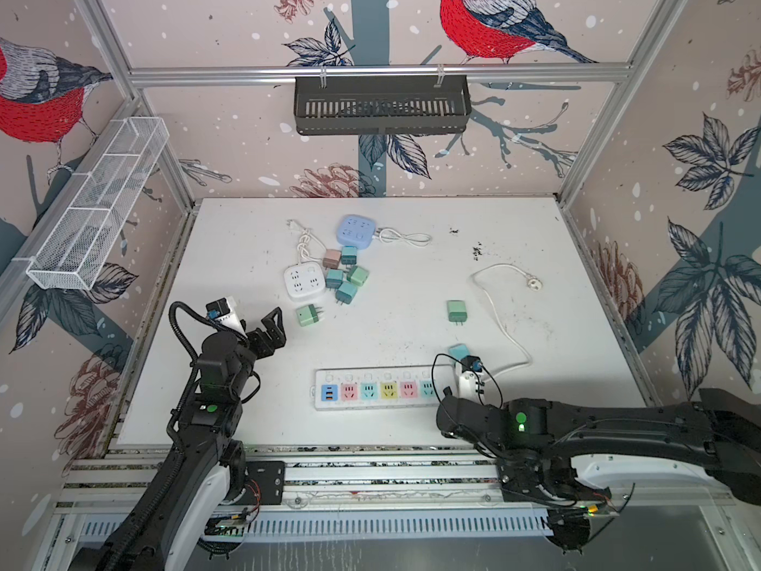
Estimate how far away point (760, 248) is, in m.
0.638
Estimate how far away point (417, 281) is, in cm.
104.7
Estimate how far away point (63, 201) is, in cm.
73.4
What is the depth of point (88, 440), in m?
0.824
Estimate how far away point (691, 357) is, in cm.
79.1
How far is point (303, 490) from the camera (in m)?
0.743
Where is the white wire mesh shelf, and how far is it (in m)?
(74, 252), 0.719 m
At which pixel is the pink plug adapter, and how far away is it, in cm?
(332, 256), 107.9 cm
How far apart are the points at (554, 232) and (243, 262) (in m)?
0.903
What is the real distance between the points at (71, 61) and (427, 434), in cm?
104.7
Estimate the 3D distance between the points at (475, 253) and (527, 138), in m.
0.359
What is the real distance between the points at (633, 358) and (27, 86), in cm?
139.9
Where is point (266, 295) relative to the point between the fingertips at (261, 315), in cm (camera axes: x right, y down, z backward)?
-2.8, -1.7, -16.8
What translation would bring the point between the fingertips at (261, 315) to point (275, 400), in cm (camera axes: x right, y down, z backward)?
3.0, 18.1, 0.3
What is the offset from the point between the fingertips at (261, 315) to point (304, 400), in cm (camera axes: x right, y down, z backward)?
9.4, 17.9, 0.7
